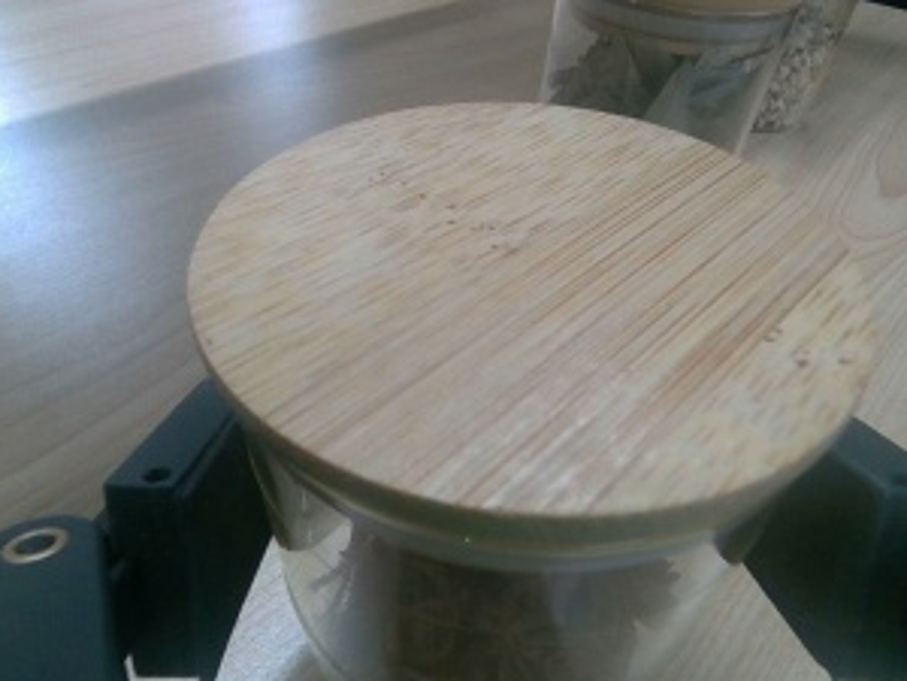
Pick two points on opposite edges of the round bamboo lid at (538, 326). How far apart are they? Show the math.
Physical span ≈ 6.9 cm
Edge pixels: (195, 326), (872, 326)
Span in the image = 872 - 195 = 677 px
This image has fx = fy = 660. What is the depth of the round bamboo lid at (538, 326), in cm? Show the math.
Distance = focal length · physical span / span in the image = 660 · 6.9 / 677 = 6.7 cm
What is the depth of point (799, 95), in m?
0.286
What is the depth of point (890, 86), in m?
0.353
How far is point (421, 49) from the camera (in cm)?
34.6
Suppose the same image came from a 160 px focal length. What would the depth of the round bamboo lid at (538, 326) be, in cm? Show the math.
Distance = focal length · physical span / span in the image = 160 · 6.9 / 677 = 1.6 cm
